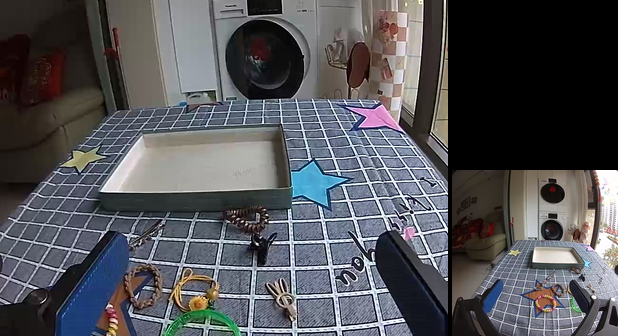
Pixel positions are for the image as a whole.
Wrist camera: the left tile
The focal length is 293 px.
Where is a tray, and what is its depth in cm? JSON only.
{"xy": [192, 200], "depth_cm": 39.6}
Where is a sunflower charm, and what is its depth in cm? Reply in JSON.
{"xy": [197, 304], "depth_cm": 26.1}
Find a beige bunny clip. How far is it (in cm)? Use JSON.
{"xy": [282, 297], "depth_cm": 27.3}
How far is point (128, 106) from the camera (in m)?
1.424
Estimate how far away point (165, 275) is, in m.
0.307
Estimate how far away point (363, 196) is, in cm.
40.7
